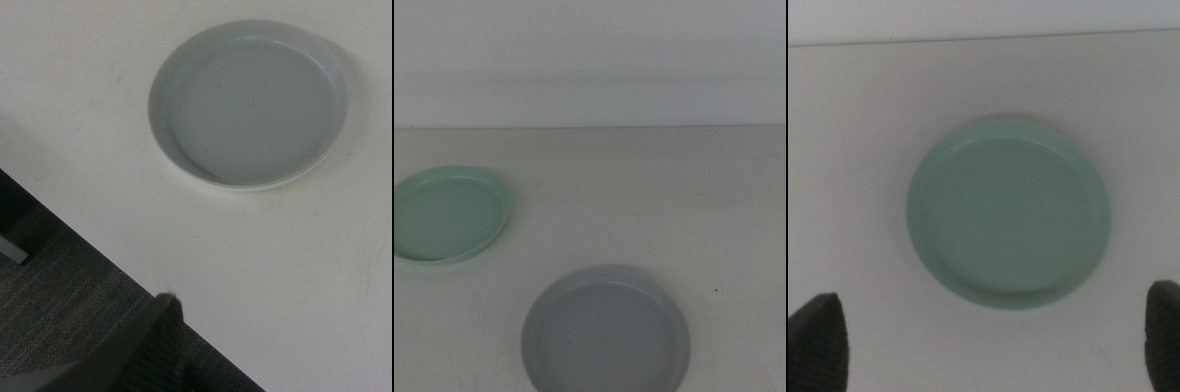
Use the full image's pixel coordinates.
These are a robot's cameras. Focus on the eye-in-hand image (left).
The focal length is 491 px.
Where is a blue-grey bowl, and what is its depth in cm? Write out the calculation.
Pixel: (248, 103)
Edge pixels: (148, 103), (347, 103)
Span in pixels = 347 - 148 = 199 px
Physical span ≈ 18.2 cm
Distance from the camera = focal length · physical span / span in pixels = 491 · 18.2 / 199 = 44.9 cm
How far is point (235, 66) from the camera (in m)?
0.486
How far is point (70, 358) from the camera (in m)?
1.145
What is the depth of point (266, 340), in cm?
37.2
